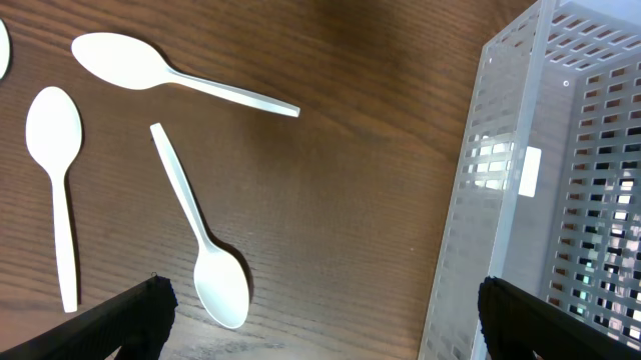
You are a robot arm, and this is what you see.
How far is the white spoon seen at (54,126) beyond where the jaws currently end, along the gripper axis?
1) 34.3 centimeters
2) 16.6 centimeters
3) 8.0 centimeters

2

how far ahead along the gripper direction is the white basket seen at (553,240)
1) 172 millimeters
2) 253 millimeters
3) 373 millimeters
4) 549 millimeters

1

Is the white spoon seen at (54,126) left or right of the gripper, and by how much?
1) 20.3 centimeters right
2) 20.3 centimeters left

2

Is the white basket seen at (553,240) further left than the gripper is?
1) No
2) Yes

1

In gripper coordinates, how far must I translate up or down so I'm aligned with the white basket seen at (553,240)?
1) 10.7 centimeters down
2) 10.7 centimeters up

1

